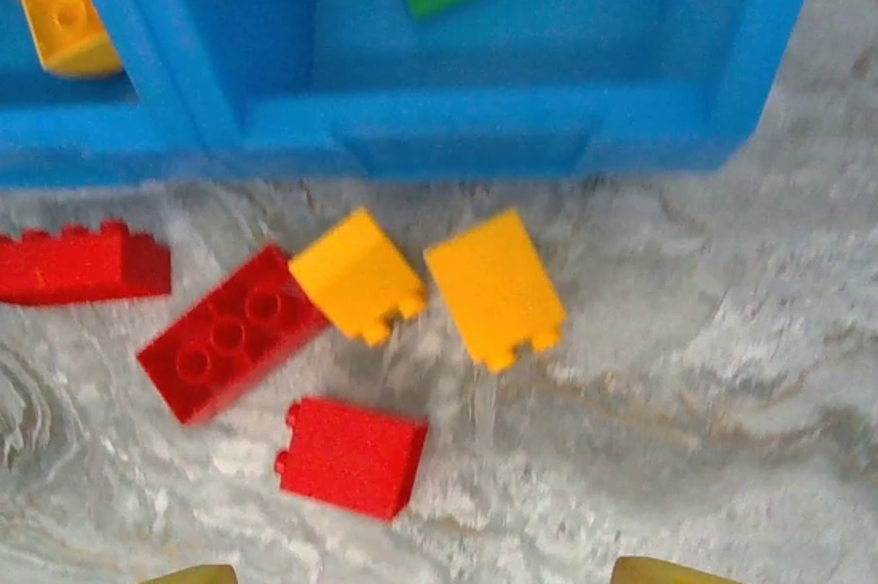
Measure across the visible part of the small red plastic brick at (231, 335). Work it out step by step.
True span ~ 3.5 cm
Edge pixels: (201, 299), (264, 376)
Apparent span = sqrt((264 - 201)**2 + (376 - 299)**2) = 99 px
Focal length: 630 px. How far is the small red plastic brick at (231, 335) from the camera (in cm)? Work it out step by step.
Depth = focal length * true span / apparent span = 630 * 3.5 / 99 = 22.3 cm
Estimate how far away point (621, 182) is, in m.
0.22
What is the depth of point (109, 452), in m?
0.24
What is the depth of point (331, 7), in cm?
23.4
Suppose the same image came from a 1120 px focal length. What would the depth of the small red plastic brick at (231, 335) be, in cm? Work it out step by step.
Depth = focal length * true span / apparent span = 1120 * 3.5 / 99 = 39.6 cm
